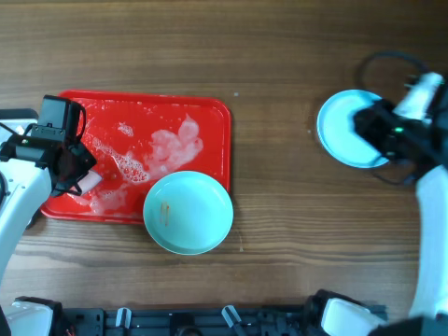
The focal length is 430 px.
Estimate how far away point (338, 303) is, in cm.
65.5
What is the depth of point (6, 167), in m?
0.535
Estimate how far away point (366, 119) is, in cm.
65.1
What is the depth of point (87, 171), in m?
0.747
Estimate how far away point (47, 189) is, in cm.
55.8
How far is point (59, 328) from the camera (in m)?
0.694
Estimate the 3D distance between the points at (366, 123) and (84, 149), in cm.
46.2
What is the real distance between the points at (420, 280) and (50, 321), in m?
0.521
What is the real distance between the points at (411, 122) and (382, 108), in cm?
5.5
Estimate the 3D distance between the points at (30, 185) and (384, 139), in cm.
50.7
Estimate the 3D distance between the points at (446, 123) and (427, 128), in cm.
3.8
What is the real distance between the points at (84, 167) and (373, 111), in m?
0.477
